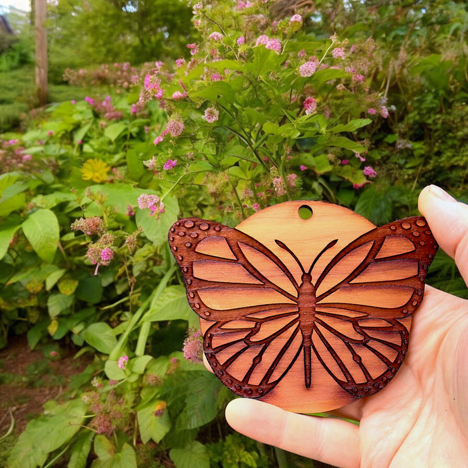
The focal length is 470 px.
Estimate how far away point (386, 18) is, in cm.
82.4
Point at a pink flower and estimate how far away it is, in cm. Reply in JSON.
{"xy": [193, 346], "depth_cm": 45.3}
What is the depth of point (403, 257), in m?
0.401
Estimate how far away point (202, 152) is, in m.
0.440
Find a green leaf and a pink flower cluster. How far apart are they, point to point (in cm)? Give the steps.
Green leaf: at (200, 401), depth ≈ 52.4 cm
Pink flower cluster: at (105, 108), depth ≈ 103.2 cm
Gap in the image plane ≈ 52.0 cm
Depth gap = 103.2 − 52.4 = 50.8 cm
Distance = √(gap in the image plane² + depth gap²) = √(52.0² + 50.8²) = 72.7 cm
